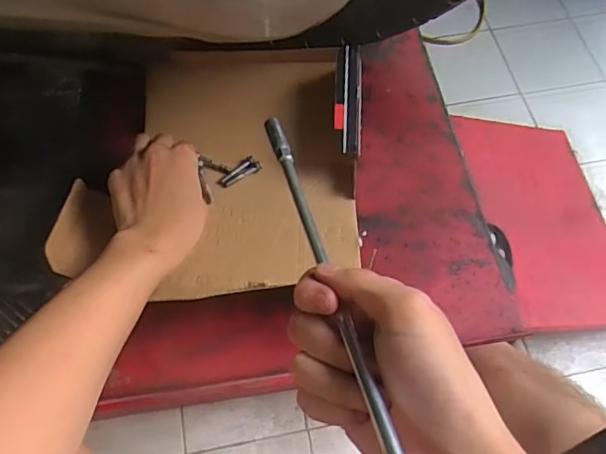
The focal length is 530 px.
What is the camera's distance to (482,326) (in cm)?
45.9

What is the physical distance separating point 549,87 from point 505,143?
22.8cm

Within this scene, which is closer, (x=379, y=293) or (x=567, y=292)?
(x=379, y=293)

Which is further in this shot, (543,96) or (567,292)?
(543,96)

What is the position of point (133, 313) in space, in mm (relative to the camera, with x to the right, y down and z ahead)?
(-115, 59, 360)

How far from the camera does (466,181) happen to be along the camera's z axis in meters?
0.526

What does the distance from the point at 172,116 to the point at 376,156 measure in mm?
208

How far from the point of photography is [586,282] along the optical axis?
901 mm

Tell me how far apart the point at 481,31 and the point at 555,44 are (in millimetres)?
157

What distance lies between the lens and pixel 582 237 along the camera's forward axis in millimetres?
936

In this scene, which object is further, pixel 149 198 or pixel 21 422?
pixel 149 198

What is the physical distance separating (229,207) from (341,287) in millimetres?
268

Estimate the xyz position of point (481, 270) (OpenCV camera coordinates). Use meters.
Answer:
(0.160, 0.039, 0.476)

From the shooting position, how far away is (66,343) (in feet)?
0.983

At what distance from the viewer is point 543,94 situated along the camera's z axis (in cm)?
111.6

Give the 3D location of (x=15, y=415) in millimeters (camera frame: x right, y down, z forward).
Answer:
(-140, 92, 260)

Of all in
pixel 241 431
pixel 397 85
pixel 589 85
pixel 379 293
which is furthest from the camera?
pixel 589 85

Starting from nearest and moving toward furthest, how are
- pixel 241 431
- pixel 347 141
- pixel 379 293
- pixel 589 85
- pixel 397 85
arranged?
1. pixel 379 293
2. pixel 347 141
3. pixel 397 85
4. pixel 241 431
5. pixel 589 85

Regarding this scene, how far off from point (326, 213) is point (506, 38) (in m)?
0.869

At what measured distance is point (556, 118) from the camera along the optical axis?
3.592 ft

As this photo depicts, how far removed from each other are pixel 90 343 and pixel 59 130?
0.329 metres

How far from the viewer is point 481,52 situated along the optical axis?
111.5 centimetres

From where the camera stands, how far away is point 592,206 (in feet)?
3.221
